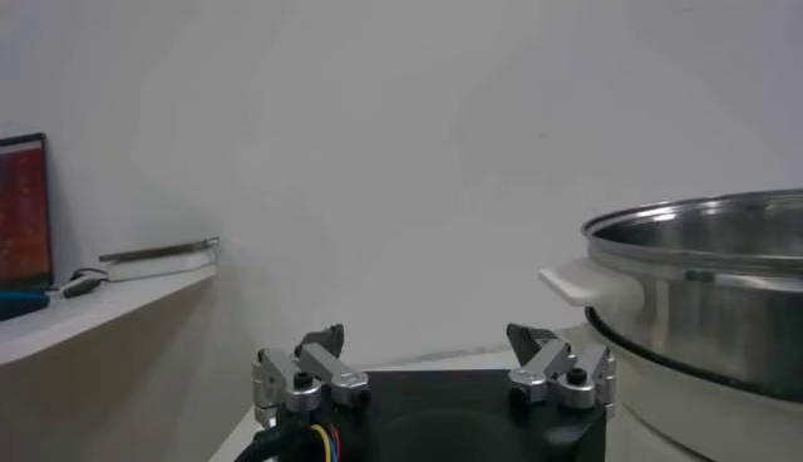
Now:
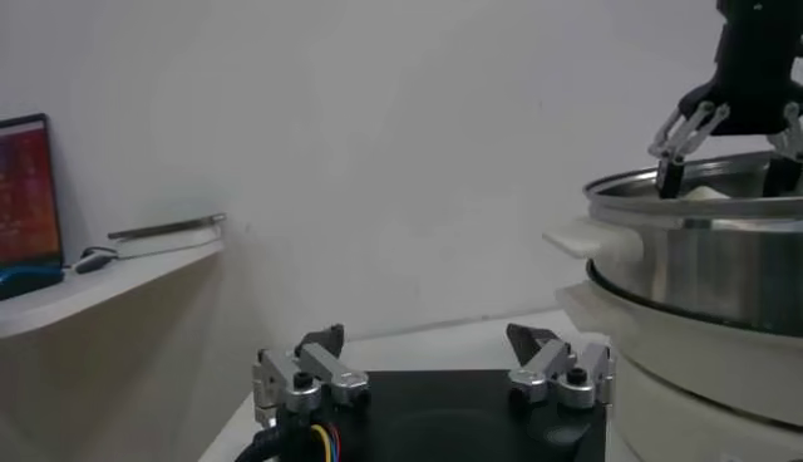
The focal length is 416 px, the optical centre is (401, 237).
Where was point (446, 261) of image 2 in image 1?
[442, 289]
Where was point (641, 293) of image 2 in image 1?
[642, 343]
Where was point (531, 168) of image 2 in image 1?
[530, 197]
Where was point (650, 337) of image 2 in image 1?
[651, 390]
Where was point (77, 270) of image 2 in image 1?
[64, 294]
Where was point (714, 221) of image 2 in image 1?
[717, 275]
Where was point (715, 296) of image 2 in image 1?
[720, 354]
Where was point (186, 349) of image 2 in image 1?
[176, 374]
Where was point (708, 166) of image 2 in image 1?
[709, 205]
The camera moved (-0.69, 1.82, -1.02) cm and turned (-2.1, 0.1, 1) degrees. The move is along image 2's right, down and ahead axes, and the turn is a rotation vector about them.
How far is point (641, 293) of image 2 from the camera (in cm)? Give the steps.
Same point in image 1: (642, 343)
Lens distortion: small
Without the rotation = (642, 343) rotated by (2.1, -0.1, -1) degrees = (641, 323)
Parallax in y = 323 - 293 = 30 px
Pixels from centre = 323 - 237 = 86 px
Depth = (focal length · move down - pixels from centre · move ahead) / parallax = (416 · 1.82 - 86 · (-1.02)) / 30 = (757.12 - (-87.72)) / 30 = 844.84 / 30 = 28.2 cm
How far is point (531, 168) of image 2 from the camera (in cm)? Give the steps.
Same point in image 1: (530, 197)
Lens distortion: small
Without the rotation = (530, 197) rotated by (2.1, -0.1, -1) degrees = (529, 179)
Parallax in y = 179 - 168 = 11 px
Pixels from centre = 179 - 237 = -58 px
Depth = (focal length · move down - pixels from centre · move ahead) / parallax = (416 · 1.82 - (-58) · (-1.02)) / 11 = (757.12 - 59.16) / 11 = 697.96 / 11 = 63.5 cm
